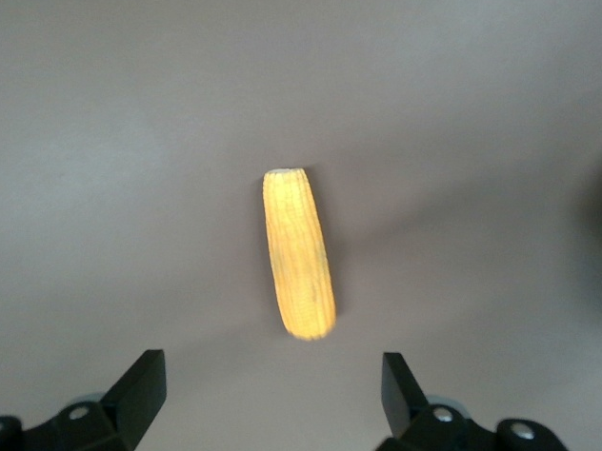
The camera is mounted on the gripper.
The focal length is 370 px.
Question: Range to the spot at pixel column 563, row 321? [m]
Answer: roughly 0.362 m

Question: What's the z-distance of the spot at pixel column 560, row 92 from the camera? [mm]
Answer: roughly 313 mm

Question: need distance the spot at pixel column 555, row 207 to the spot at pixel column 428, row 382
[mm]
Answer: roughly 210 mm

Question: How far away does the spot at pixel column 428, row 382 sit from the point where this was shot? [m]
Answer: roughly 0.374 m

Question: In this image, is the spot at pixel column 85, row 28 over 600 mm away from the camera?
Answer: no

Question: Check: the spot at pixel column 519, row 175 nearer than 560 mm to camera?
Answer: yes

